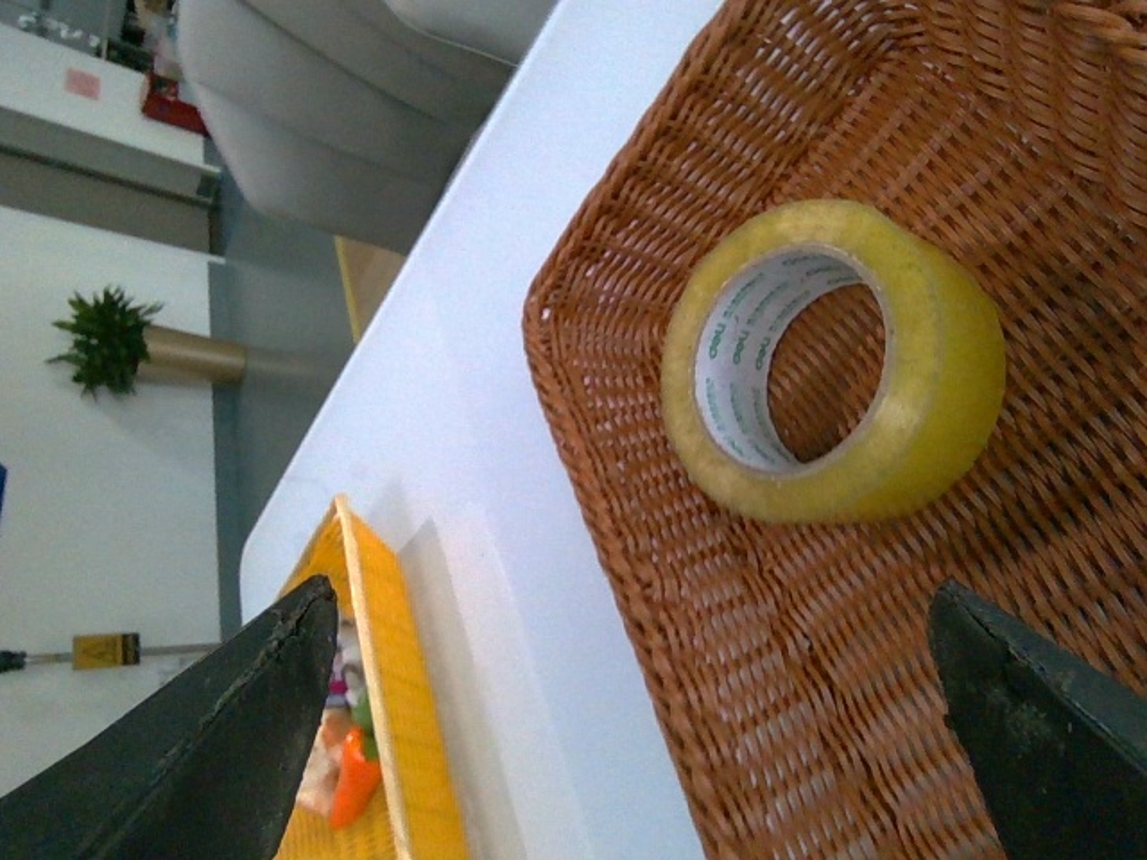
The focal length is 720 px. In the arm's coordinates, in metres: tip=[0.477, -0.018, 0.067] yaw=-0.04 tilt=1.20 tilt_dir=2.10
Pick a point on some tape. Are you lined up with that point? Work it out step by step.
Tape: pixel (922, 434)
Spot straight below the gripper: (1125, 664)
Error right in the image ≈ -0.020 m
Error up in the image ≈ 0.064 m
Image right, in the arm's axes = (cos(yaw), sin(yaw)) = (cos(-0.04), sin(-0.04)) = (0.999, -0.040)
Image up, in the arm's axes = (-sin(yaw), cos(yaw)) = (0.040, 0.999)
Move = error right × image right + error up × image up = -0.020 × (0.999, -0.040) + 0.064 × (0.040, 0.999) = (-0.017, 0.065) m
New position = tip + move = (0.477, -0.018) + (-0.017, 0.065) = (0.460, 0.047) m
Length of the move = √((-0.017)² + 0.065²) = 0.067 m
Lined up (within 0.02 m)? 0.067 ≥ 0.02, so no
